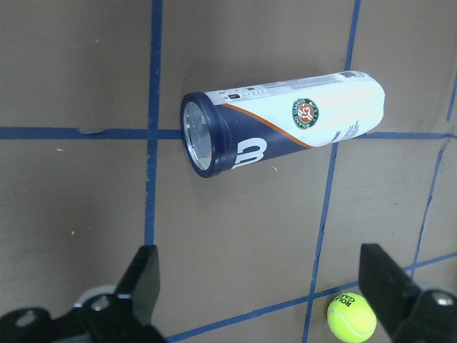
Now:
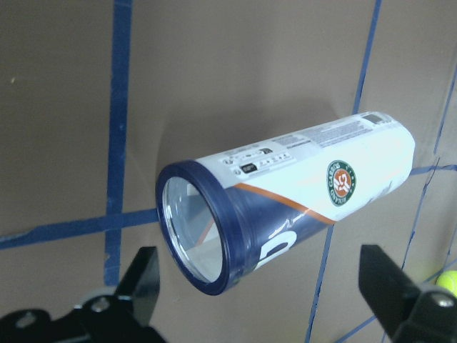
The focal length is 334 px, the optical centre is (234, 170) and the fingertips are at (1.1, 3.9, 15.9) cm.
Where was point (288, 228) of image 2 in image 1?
[258, 135]
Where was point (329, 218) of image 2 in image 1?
[296, 137]
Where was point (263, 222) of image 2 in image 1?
[239, 128]
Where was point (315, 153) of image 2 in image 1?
[287, 92]
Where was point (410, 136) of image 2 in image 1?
[381, 89]
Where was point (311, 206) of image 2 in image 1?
[279, 125]
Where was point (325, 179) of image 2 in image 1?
[290, 108]
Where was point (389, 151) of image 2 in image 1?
[355, 95]
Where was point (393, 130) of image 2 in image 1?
[363, 83]
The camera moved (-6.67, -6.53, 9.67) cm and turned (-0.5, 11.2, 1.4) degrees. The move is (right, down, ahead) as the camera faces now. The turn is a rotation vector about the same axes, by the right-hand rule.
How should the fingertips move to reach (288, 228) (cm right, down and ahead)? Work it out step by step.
In image 1: (258, 135)
Lens distortion: small
Without the rotation = (258, 135) rotated by (0.5, -11.2, -1.4) degrees = (192, 132)
Parallax in x = 192 − 288 = -96 px
Pixels from centre = 192 − 234 = -42 px
Depth = (focal length × move right − pixels from centre × move ahead) ÷ parallax = (334 × (-6.67) − (-42) × 9.67) ÷ (-96) = (-2227.78 − (-406.14)) ÷ (-96) = -1821.64 ÷ (-96) = 19.0 cm
Right of the camera = (x − centre x) × depth ÷ focal length = (288 − 234) × 19.0 ÷ 334 = 3.1 cm
Down from the camera = (y − centre y) × depth ÷ focal length = (228 − 170) × 19.0 ÷ 334 = 3.3 cm
From the fingertips = (right, down, depth) − fingertips = (3.1, 3.3, 19.0) − (1.1, 3.9, 15.9) = (2.0, -0.6, 3.1) cm
Would closing now pinch that exact spot? no
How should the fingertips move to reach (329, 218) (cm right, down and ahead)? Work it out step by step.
In image 1: (296, 137)
Lens distortion: small
Without the rotation = (296, 137) rotated by (0.5, -11.2, -1.4) degrees = (229, 134)
Parallax in x = 229 − 329 = -100 px
Pixels from centre = 229 − 234 = -5 px
Depth = (focal length × move right − pixels from centre × move ahead) ÷ parallax = (334 × (-6.67) − (-5) × 9.67) ÷ (-100) = (-2227.78 − (-48.35)) ÷ (-100) = -2179.43 ÷ (-100) = 21.8 cm
Right of the camera = (x − centre x) × depth ÷ focal length = (329 − 234) × 21.8 ÷ 334 = 6.2 cm
Down from the camera = (y − centre y) × depth ÷ focal length = (218 − 170) × 21.8 ÷ 334 = 3.1 cm
From the fingertips = (right, down, depth) − fingertips = (6.2, 3.1, 21.8) − (1.1, 3.9, 15.9) = (5.1, -0.8, 5.9) cm
Would closing now pinch that exact spot? no
